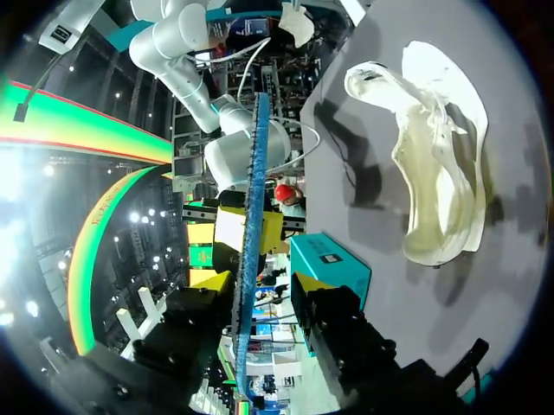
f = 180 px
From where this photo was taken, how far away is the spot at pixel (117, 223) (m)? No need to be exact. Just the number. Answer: 3.73
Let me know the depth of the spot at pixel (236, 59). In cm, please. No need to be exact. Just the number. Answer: 202
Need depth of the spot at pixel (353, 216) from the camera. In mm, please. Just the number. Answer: 477
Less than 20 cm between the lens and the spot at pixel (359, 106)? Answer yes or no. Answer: no
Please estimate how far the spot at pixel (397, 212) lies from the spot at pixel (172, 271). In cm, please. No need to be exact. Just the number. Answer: 748
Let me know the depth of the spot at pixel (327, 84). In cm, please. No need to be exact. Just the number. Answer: 51
